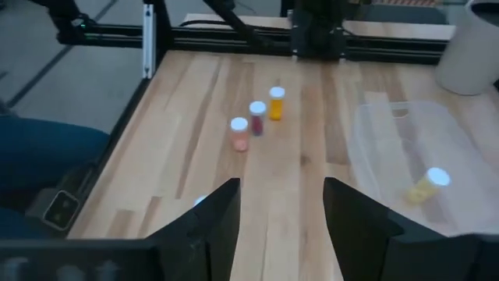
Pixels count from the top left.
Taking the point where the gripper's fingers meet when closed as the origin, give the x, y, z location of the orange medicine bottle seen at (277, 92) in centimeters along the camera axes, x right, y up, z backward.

[3.6, 10.2, -32.0]

